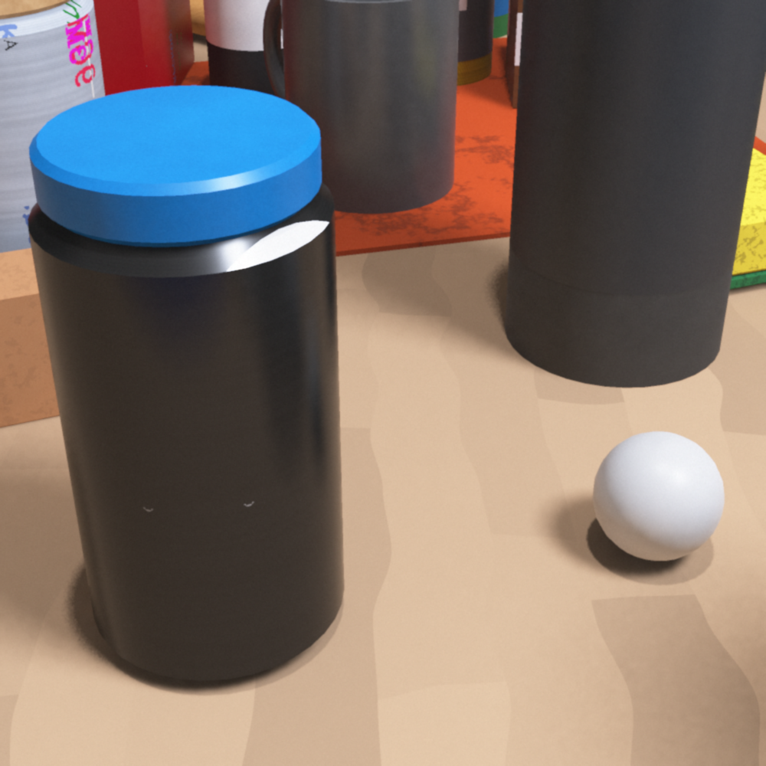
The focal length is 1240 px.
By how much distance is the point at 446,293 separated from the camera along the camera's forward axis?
54.0 cm

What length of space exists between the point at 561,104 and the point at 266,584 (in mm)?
204

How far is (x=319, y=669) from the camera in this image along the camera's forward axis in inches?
13.77

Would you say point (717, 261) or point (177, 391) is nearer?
point (177, 391)

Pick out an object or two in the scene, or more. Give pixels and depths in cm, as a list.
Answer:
- mug (372, 93): 57.3 cm
- jar (195, 371): 28.6 cm

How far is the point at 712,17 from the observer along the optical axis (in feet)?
1.32

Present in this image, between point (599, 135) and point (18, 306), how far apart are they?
0.21 m

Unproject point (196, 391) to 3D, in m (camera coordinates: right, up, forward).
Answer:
(-0.043, -0.002, 0.289)

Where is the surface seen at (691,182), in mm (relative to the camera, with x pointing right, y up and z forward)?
(107, 70, 432)

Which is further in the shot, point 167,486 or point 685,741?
point 685,741

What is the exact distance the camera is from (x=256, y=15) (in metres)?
0.69

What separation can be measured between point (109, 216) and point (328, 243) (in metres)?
0.05

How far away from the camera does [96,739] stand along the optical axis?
32.8cm

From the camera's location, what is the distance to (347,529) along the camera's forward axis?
40.3 cm

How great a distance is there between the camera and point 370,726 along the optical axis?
0.33 meters

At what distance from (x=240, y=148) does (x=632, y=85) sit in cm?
17.9

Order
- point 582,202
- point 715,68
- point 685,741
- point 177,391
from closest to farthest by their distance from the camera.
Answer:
point 177,391
point 685,741
point 715,68
point 582,202

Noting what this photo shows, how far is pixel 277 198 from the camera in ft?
0.91
